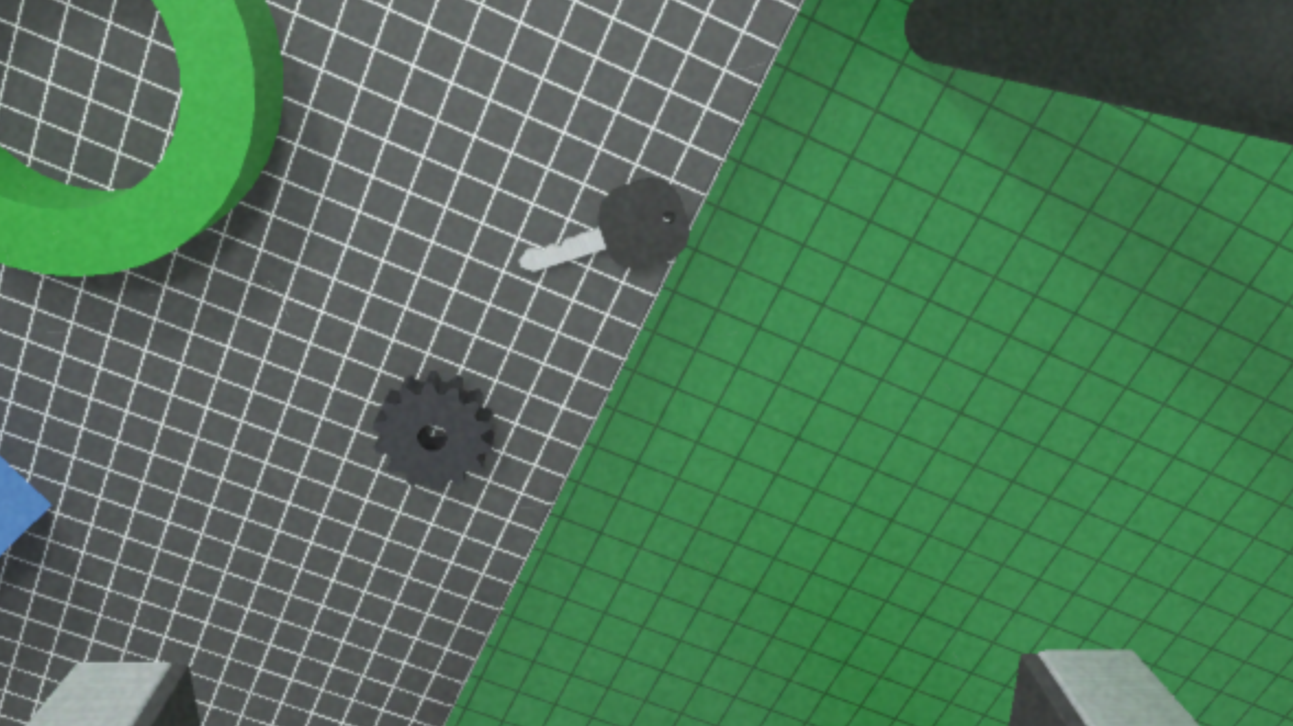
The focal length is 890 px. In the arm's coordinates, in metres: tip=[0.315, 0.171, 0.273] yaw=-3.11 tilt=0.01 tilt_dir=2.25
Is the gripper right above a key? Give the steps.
Key: pixel (626, 229)
Spot straight below the gripper: (593, 223)
Offset right in the image ≈ 0.010 m
Offset up in the image ≈ -0.001 m
Image right, in the arm's axes = (cos(yaw), sin(yaw)) = (cos(-3.11), sin(-3.11)) = (-1.000, -0.032)
Image up, in the arm's axes = (-sin(yaw), cos(yaw)) = (0.032, -1.000)
Move = offset right * image right + offset up * image up = 0.010 * (-1.000, -0.032) + (-0.001) * (0.032, -1.000) = (-0.010, 0.001) m
New position = tip + move = (0.315, 0.171) + (-0.010, 0.001) = (0.305, 0.172) m
Length of the move = sqrt((-0.010)^2 + 0.001^2) = 0.010 m
Lined up (within 0.02 m)? 0.010 < 0.02, so yes
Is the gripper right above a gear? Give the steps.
Gear: pixel (444, 413)
Spot straight below the gripper: (593, 223)
Offset right in the image ≈ -0.049 m
Offset up in the image ≈ -0.059 m
Image right, in the arm's axes = (cos(yaw), sin(yaw)) = (cos(-3.11), sin(-3.11)) = (-1.000, -0.032)
Image up, in the arm's axes = (-sin(yaw), cos(yaw)) = (0.032, -1.000)
Move = offset right * image right + offset up * image up = -0.049 * (-1.000, -0.032) + (-0.059) * (0.032, -1.000) = (0.047, 0.061) m
New position = tip + move = (0.315, 0.171) + (0.047, 0.061) = (0.362, 0.232) m
Length of the move = sqrt(0.047^2 + 0.061^2) = 0.077 m
Lined up (within 0.02 m)? 0.077 >= 0.02, so no
